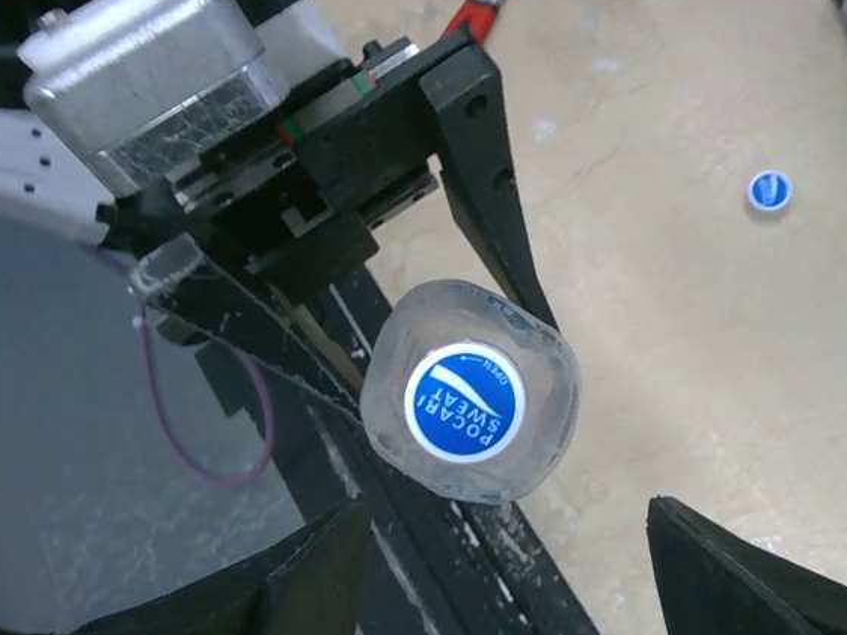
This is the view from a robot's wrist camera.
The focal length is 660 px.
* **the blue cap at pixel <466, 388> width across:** 29 mm
